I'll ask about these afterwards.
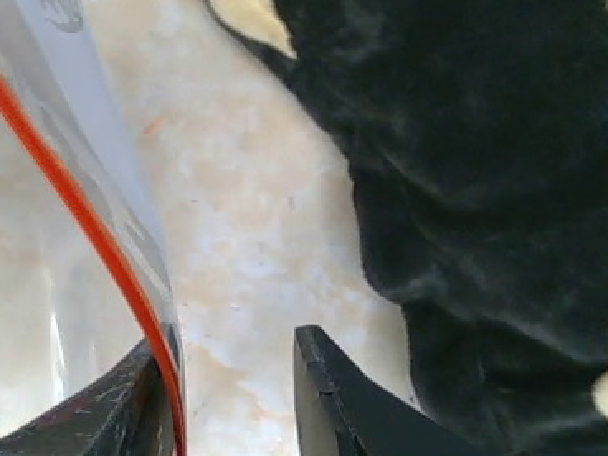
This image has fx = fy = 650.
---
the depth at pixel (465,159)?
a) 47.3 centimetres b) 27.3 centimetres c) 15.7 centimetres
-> b
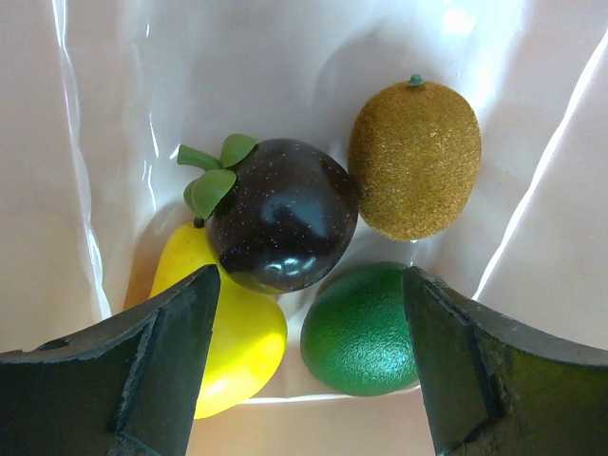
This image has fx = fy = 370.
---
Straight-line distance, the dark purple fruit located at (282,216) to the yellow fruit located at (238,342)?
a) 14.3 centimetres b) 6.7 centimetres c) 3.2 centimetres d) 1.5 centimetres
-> b
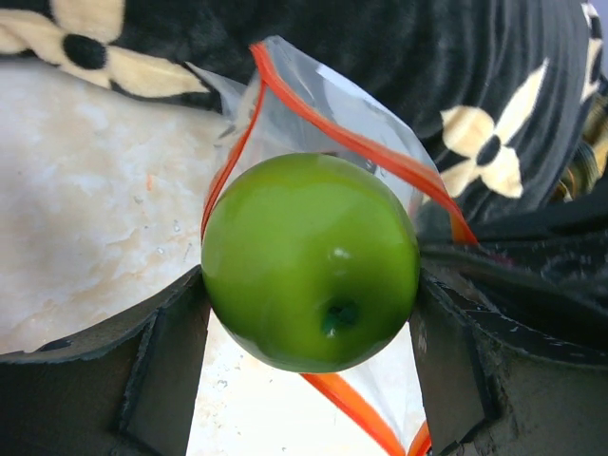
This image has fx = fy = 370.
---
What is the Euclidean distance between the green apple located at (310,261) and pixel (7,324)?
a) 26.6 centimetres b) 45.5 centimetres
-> a
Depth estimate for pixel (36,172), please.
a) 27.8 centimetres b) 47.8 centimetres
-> a
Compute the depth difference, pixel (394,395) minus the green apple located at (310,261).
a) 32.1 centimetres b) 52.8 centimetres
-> a
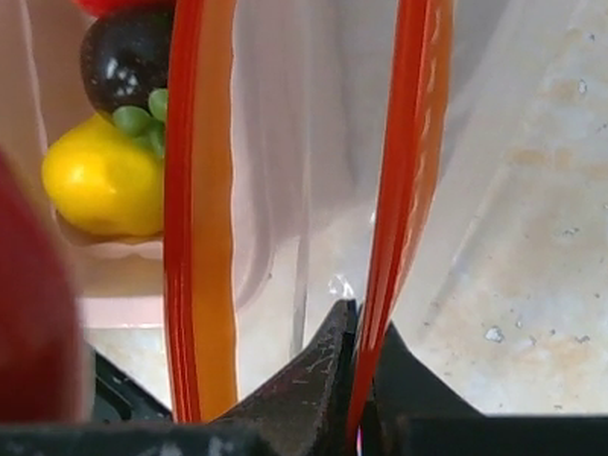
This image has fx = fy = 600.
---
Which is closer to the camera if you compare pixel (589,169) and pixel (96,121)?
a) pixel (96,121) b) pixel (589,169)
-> b
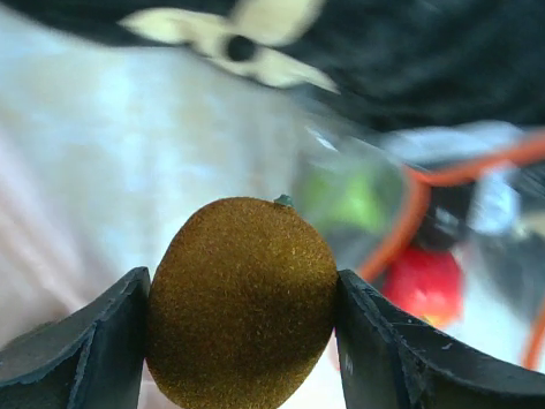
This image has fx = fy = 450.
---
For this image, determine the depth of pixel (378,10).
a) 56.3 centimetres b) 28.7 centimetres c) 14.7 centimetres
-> b
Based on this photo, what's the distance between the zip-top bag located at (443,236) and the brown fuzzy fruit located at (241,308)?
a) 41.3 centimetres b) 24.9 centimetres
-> b
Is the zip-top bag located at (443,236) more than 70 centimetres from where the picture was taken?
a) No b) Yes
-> a
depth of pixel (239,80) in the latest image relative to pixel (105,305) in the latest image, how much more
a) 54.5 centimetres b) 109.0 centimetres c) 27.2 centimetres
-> c
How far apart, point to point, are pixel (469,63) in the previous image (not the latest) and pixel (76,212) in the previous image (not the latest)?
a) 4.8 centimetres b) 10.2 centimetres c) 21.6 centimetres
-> c
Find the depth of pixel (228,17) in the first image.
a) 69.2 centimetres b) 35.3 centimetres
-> b
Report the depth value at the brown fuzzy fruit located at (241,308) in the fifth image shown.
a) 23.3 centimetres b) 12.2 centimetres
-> b
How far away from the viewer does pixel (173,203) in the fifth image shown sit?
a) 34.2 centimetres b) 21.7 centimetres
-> a
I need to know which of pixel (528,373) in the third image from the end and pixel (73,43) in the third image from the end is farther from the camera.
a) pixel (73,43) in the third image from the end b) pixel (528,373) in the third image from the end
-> a
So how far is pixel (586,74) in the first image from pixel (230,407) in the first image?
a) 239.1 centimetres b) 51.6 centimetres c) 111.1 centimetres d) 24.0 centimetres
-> d
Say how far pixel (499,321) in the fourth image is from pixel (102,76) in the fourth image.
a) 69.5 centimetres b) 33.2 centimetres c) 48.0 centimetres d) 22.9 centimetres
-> d
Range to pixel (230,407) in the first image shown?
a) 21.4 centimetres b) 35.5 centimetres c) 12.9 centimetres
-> b
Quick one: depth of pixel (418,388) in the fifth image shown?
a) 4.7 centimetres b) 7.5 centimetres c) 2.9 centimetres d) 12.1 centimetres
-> b
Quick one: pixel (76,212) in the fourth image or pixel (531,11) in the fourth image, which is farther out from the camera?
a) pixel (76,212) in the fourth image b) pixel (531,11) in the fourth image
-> a
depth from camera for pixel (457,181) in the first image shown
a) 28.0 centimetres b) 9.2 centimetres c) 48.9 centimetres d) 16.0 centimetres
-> a
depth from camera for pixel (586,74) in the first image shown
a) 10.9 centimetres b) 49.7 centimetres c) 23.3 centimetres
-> c
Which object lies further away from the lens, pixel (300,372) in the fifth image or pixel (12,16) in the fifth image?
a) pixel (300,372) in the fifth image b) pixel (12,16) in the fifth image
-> b
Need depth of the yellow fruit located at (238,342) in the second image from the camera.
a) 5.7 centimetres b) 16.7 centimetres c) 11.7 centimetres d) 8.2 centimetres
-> b
